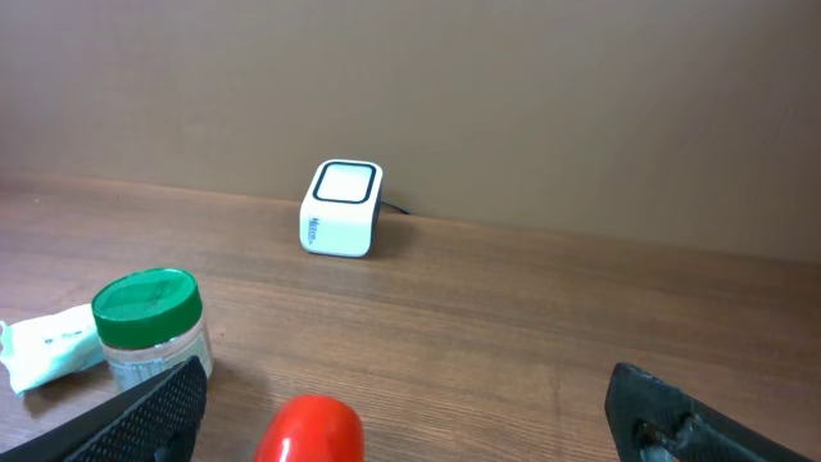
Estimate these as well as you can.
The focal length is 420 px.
the small green-lidded jar at (146,307) along-axis offset from the jaw tips (meters): 0.16
the small green-lidded jar at (146,307) left/right of gripper: left
